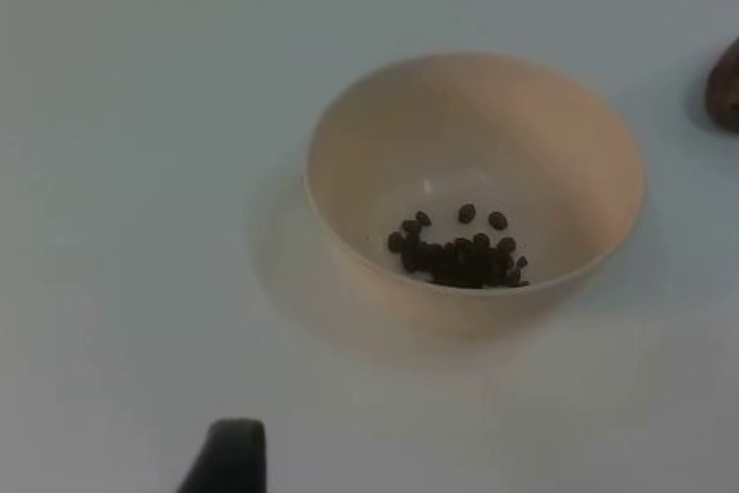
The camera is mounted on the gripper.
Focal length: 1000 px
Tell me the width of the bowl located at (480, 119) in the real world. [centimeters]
About 14.5 centimeters across.
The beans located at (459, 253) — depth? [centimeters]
It's roughly 49.0 centimeters from the lens.
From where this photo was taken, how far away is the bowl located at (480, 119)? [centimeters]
It's 50.2 centimeters away.
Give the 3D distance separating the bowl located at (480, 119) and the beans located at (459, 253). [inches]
Best guess: 2.7 inches.
